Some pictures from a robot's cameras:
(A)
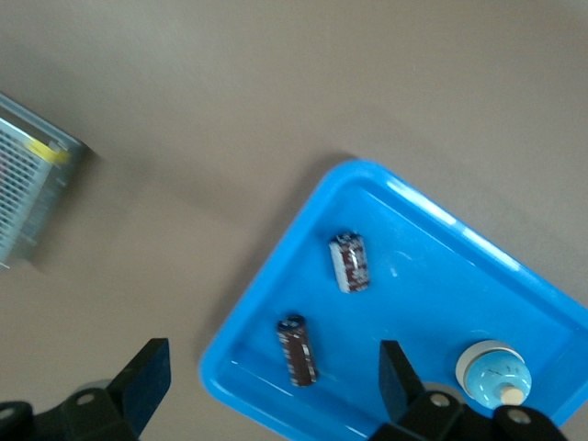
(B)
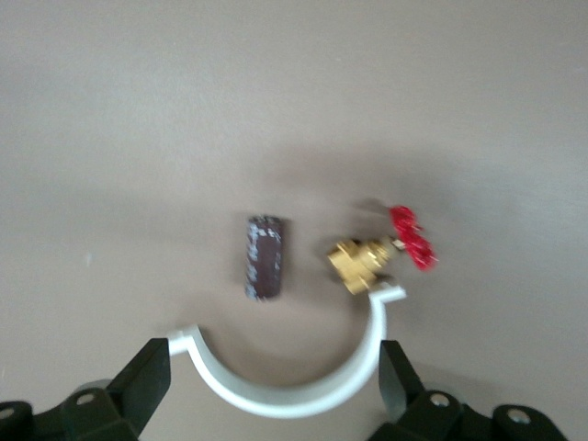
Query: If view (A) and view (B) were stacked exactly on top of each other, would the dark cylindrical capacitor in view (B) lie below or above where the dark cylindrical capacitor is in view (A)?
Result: Above
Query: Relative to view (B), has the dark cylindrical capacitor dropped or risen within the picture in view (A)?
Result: Dropped
